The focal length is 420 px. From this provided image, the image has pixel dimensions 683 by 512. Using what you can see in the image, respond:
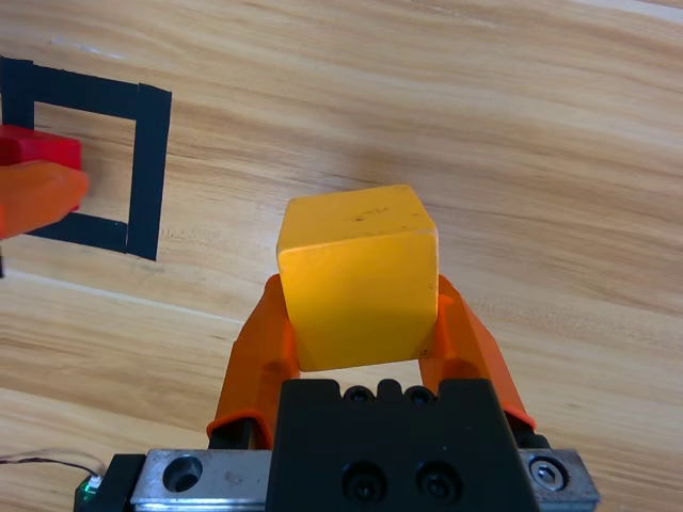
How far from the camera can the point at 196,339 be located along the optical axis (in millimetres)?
277

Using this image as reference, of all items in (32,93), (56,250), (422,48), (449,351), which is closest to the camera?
(449,351)

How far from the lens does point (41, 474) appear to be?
315 mm

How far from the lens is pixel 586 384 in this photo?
0.27 metres

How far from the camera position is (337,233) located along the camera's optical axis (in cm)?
11.3

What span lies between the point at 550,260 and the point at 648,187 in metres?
0.07

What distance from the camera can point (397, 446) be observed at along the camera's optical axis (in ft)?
0.23

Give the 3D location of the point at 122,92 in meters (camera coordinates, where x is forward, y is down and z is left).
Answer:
(0.239, -0.100, 0.127)

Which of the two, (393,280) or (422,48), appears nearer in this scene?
(393,280)

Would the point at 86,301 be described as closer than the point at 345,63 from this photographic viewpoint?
No

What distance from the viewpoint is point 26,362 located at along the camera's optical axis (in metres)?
0.29

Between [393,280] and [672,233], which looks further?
[672,233]

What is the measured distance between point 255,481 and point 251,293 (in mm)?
196

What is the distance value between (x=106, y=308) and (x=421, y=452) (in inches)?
10.53

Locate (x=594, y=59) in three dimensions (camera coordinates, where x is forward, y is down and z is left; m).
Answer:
(0.218, -0.108, -0.134)

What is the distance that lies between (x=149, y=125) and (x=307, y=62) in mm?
99

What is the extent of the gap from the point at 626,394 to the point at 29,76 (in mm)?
414

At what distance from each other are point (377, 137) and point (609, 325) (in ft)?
0.60

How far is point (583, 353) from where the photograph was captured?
26.1 cm

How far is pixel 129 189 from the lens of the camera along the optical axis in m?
0.25

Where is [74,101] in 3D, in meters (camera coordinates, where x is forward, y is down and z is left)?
(0.242, -0.096, 0.157)

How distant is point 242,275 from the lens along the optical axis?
0.26m

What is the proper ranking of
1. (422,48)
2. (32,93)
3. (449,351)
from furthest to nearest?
(32,93) > (422,48) > (449,351)
